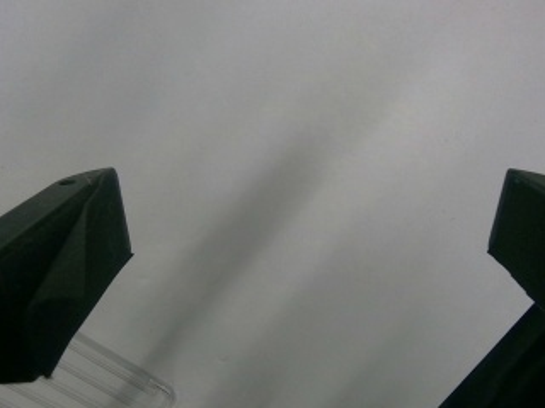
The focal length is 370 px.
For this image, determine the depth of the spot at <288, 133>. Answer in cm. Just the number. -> 16.2
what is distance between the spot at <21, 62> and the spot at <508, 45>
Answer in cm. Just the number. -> 20.7
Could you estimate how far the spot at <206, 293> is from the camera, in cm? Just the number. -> 17.3
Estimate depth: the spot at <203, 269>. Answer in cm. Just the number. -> 17.1
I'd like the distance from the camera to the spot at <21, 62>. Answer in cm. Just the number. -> 14.8
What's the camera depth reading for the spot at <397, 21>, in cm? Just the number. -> 15.7
